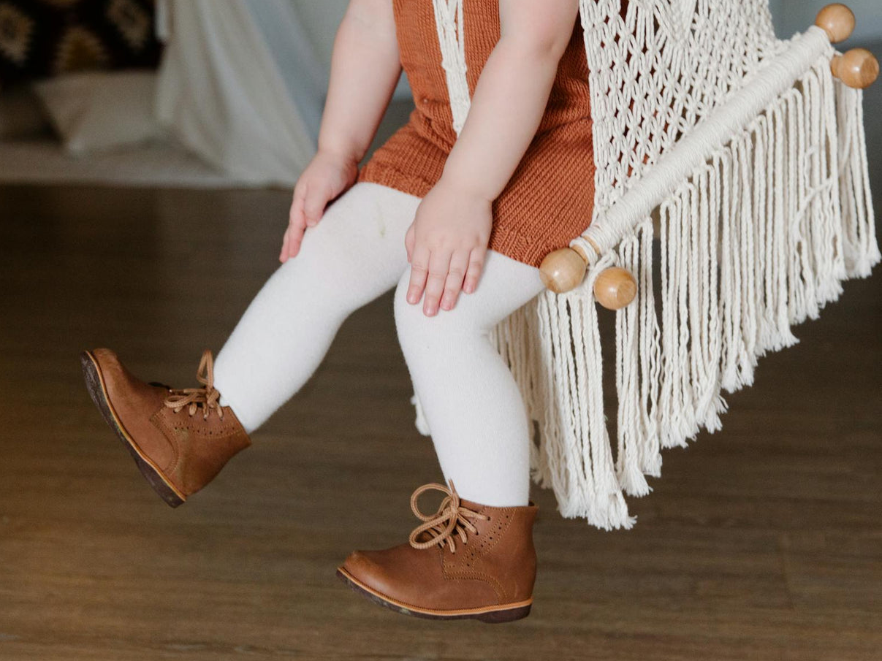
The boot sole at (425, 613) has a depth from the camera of 129.7 centimeters.
